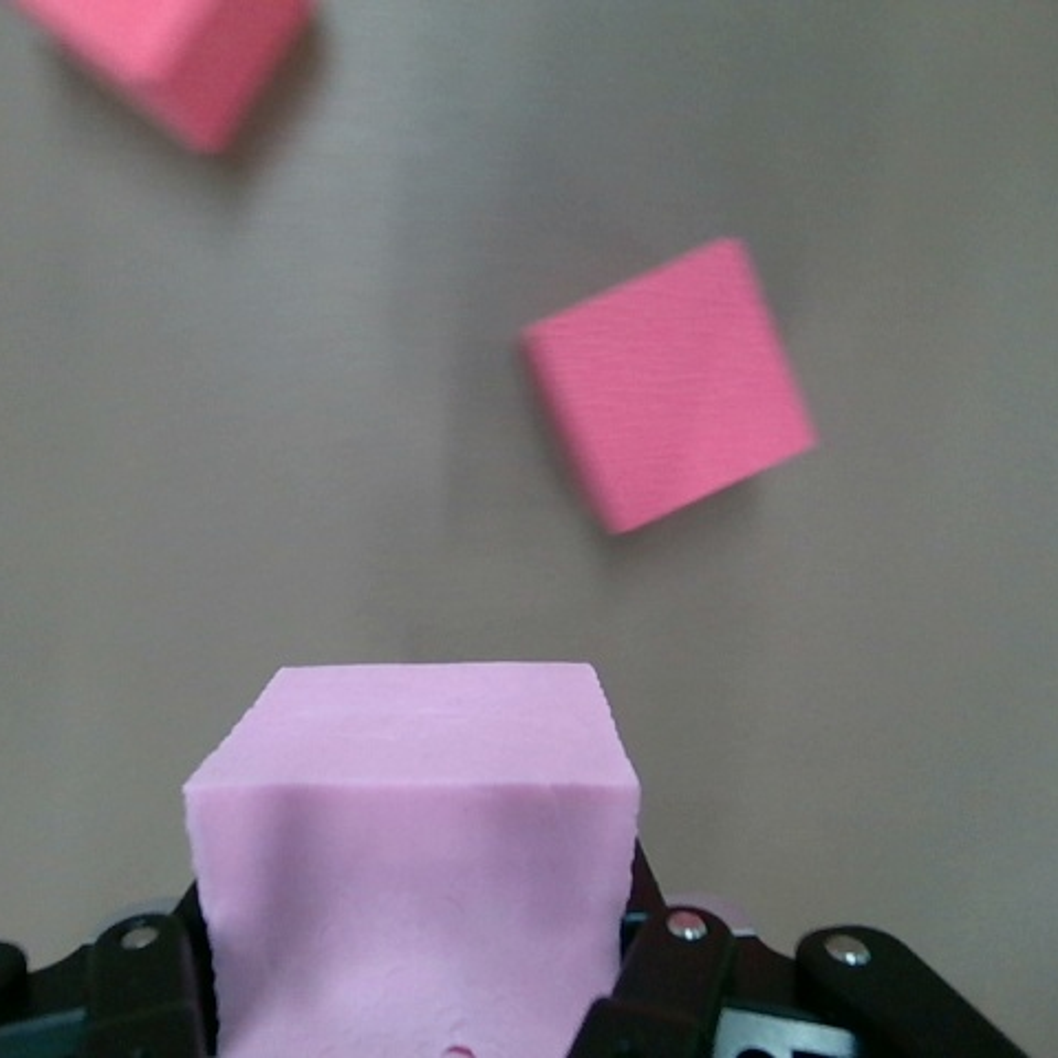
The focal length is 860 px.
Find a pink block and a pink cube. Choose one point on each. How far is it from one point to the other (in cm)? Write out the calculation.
Pink block: at (413, 832), depth: about 11.9 cm
Pink cube: at (188, 60), depth: about 22.0 cm
Difference in the image plane: about 17.8 cm
Depth difference = 22.0 - 11.9 = 10.1 cm
Distance = sqrt(difference in the image plane^2 + depth difference^2) = sqrt(17.8^2 + 10.1^2) = 20.5 cm
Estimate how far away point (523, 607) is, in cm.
28.9
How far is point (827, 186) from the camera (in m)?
0.273
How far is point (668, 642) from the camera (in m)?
0.294
